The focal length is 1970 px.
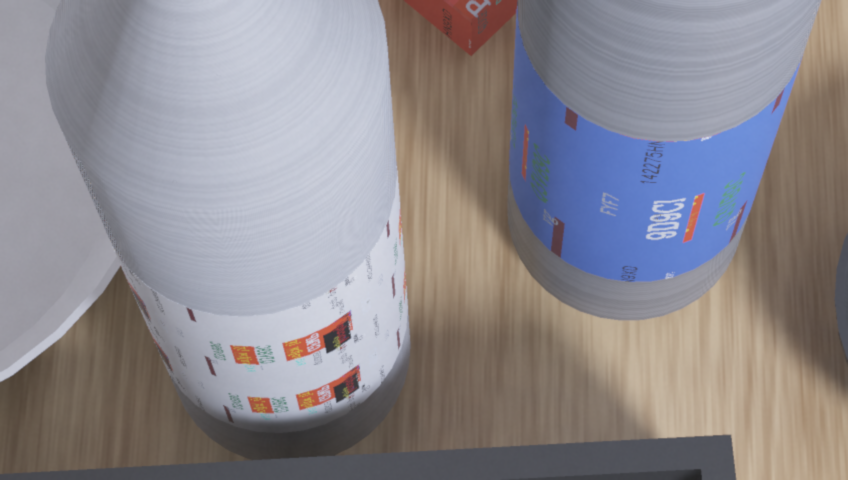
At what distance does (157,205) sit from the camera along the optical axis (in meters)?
0.493

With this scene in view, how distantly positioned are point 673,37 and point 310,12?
0.104 metres

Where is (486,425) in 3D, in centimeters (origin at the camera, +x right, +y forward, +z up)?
(2.2, 70.9, -6.7)

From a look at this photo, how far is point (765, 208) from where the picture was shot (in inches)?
29.10

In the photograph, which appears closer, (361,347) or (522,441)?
(361,347)

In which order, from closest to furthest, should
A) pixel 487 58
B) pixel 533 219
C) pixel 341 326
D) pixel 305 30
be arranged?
1. pixel 305 30
2. pixel 341 326
3. pixel 533 219
4. pixel 487 58

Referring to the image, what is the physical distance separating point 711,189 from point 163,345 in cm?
18.0

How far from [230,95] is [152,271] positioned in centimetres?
9.4

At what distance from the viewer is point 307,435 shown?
67.5cm

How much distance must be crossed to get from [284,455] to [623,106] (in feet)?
0.665

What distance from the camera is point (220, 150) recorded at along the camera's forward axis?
0.478 m

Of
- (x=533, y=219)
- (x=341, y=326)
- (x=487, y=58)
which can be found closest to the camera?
(x=341, y=326)

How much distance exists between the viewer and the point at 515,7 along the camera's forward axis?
0.766 m

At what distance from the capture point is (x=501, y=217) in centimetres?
74.0

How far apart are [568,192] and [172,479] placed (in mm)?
156

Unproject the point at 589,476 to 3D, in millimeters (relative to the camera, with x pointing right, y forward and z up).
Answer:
(53, 626, -75)

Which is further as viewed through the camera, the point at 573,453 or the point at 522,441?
the point at 522,441

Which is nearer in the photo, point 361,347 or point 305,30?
point 305,30

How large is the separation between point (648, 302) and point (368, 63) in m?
0.240

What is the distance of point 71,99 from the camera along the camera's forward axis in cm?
49.1

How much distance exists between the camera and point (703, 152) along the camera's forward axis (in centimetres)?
59.0

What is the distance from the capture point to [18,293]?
72.8cm

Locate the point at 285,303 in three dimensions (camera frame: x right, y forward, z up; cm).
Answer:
(-3.9, 55.8, -1.8)
